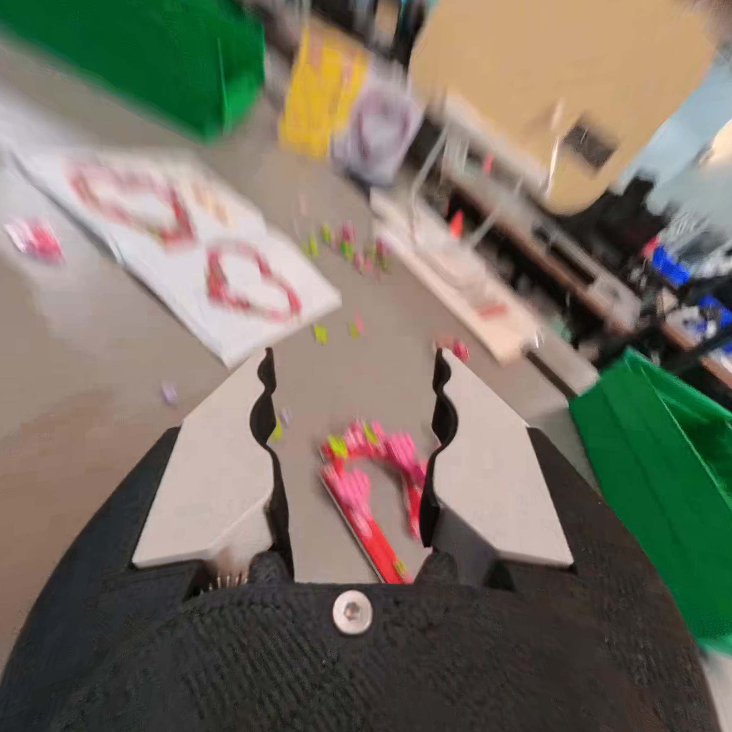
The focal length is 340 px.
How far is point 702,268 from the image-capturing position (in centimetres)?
286.9

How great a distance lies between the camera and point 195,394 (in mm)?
228

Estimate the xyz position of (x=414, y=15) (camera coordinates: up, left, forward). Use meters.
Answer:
(4.178, -0.564, 4.229)

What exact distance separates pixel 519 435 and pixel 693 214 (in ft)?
22.08

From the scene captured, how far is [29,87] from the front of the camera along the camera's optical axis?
0.34 metres

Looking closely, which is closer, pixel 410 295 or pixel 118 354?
pixel 118 354

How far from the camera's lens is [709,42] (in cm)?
44.7

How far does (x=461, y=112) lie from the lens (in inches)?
19.60

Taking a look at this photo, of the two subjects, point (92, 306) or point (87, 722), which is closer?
point (87, 722)

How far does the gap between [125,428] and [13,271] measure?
0.14 m

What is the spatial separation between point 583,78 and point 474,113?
0.14m

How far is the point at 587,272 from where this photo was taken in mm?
1542

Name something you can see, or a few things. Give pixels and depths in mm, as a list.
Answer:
- instruction booklet [180, 256]: 296 mm
- green bin [683, 499]: 316 mm

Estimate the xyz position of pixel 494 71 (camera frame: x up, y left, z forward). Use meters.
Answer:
(0.408, -0.177, 0.492)

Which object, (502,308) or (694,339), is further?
(694,339)

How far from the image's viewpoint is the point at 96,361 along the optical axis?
0.686ft

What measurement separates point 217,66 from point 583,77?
0.47 m

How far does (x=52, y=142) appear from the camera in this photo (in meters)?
0.31
